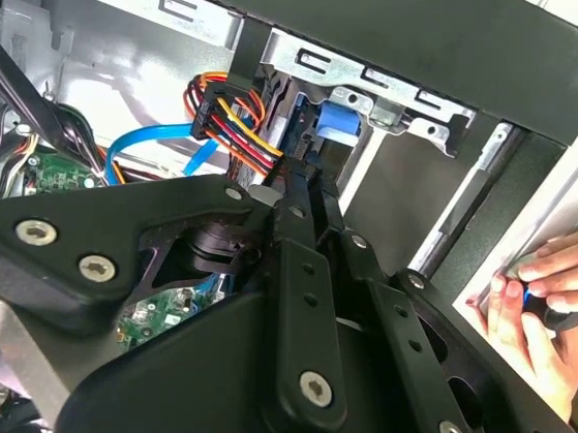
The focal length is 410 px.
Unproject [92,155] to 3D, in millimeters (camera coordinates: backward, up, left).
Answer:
(-242, 37, 118)

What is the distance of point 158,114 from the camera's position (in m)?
0.308

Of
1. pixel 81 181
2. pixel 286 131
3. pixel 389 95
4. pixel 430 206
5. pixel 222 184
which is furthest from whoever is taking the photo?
pixel 81 181

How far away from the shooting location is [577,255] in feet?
1.202

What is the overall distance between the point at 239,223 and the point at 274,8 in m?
0.070

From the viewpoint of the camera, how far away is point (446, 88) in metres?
0.144

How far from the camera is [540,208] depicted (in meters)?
0.385

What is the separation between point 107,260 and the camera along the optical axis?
0.070 meters

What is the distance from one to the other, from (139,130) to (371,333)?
15.2 cm

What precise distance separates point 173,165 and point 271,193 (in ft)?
0.712

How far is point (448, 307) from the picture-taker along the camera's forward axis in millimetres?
115

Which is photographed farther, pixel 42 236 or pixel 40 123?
pixel 40 123

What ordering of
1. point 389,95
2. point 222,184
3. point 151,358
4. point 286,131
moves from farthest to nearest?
point 286,131, point 389,95, point 222,184, point 151,358

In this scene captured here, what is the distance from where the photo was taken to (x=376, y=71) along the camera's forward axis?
142mm

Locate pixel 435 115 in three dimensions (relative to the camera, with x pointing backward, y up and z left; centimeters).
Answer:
(-15.3, 3.8, -5.4)

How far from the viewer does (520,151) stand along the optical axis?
0.517 ft

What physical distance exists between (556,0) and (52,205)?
14.10 inches

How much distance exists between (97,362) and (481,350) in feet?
0.285

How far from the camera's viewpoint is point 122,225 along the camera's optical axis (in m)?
0.079

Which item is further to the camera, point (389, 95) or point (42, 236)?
point (389, 95)

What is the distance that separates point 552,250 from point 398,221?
23.3cm

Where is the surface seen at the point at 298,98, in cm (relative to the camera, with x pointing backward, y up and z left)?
(-16.7, 4.8, -0.4)

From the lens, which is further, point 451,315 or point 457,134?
point 457,134
